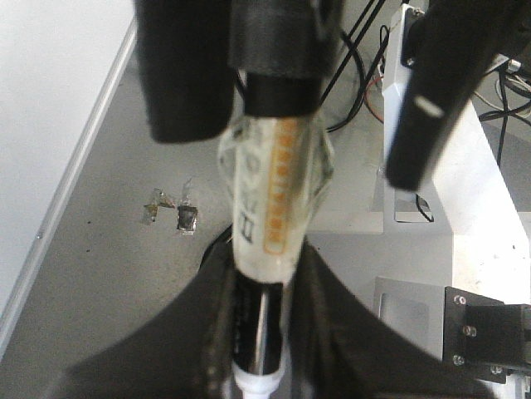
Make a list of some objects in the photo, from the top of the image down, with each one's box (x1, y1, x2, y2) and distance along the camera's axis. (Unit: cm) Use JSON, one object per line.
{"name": "white metal frame", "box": [310, 5, 531, 357], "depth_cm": 51.9}
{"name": "black metal bracket", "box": [443, 287, 531, 383], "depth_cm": 34.1}

